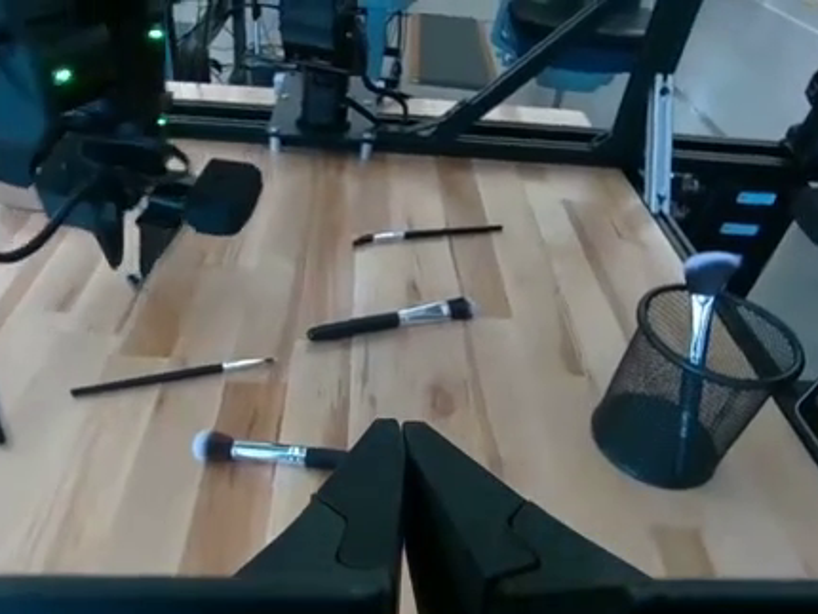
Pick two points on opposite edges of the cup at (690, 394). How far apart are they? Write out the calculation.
Physical span ≈ 12.6 cm
Opposite edges: (646, 483), (738, 299)
Span in the image = √((738 - 646)² + (483 - 299)²) = 206 px
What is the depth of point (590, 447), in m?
0.409
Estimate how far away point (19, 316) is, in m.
0.475
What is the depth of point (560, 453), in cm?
40.4
